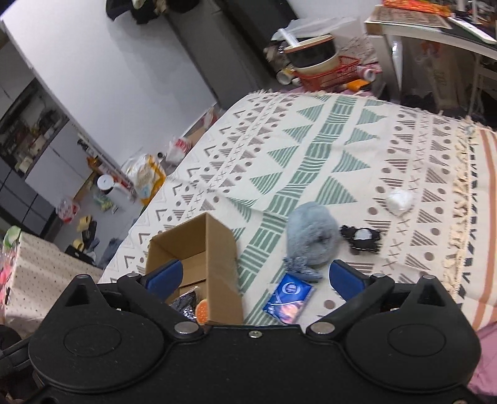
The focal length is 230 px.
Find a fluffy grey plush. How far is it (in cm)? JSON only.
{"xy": [313, 233], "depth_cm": 30.0}
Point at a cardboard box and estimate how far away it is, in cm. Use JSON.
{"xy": [214, 272], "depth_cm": 31.9}
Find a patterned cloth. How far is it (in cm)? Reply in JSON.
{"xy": [278, 152], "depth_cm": 53.4}
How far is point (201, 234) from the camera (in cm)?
42.1
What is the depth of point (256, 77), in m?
0.777
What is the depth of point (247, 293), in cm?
37.0
